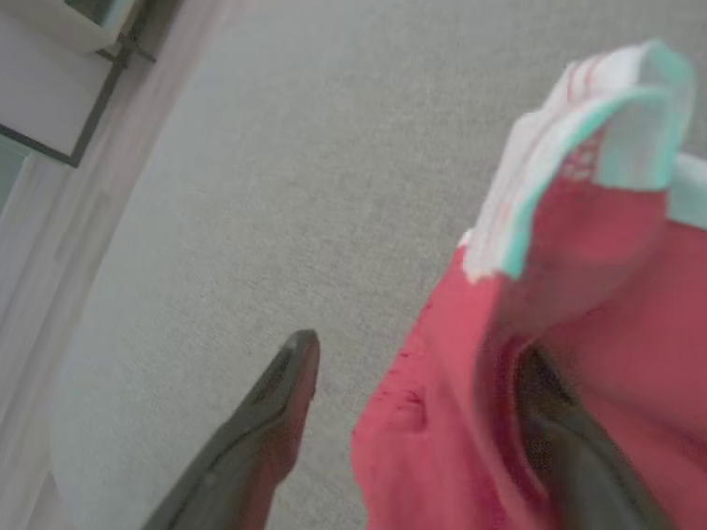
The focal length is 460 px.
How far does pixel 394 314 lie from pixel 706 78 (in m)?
0.135

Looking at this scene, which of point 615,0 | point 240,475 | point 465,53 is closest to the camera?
point 240,475

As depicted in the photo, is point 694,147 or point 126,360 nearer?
point 694,147

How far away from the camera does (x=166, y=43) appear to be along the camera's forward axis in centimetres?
184.5

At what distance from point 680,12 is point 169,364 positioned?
0.327 m

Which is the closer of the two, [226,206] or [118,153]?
[226,206]

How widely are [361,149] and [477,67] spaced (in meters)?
0.069

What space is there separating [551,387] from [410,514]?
0.172 ft

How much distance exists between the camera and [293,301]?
24.1 centimetres

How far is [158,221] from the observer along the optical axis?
421mm

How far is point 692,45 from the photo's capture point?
14.6 cm

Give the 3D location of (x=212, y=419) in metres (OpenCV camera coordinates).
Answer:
(-0.079, 0.087, 0.260)

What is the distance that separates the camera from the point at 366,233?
0.220m

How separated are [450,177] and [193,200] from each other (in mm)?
246

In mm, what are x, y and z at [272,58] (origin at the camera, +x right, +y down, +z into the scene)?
(-61, -158, 375)

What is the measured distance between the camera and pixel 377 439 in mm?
120

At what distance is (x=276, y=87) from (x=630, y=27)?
0.244m

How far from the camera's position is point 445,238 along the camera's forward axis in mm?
185

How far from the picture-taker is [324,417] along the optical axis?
0.198 meters

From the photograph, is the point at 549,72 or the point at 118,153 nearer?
the point at 549,72

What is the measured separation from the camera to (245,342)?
26.0 centimetres

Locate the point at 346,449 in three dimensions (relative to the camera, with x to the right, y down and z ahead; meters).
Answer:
(-0.003, 0.076, 0.183)

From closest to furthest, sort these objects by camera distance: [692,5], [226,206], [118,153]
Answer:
[692,5] → [226,206] → [118,153]
